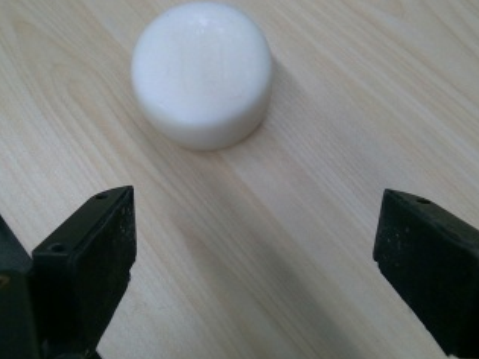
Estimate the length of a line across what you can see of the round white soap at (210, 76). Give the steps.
Real span ≈ 6.2 cm
Edge pixels: (131, 76), (271, 76)
Apparent span = 271 - 131 = 140 px
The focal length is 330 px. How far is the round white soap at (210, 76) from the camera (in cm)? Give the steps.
Depth = focal length * real span / apparent span = 330 * 6.2 / 140 = 14.6 cm
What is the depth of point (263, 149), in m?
0.17
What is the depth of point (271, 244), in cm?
16.4
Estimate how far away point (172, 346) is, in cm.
15.7
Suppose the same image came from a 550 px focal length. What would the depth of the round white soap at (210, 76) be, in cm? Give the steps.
Depth = focal length * real span / apparent span = 550 * 6.2 / 140 = 24.4 cm
